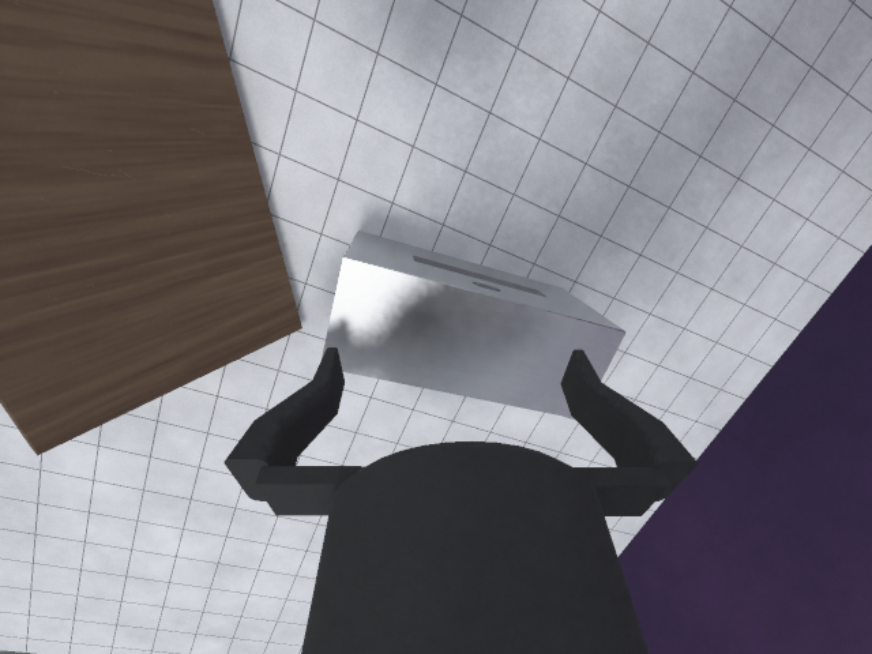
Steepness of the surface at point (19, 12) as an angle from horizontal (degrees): 50
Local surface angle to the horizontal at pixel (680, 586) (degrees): 90
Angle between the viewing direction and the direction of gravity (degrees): 24
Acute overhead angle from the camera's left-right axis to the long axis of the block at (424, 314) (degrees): 17
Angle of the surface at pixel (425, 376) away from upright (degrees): 90
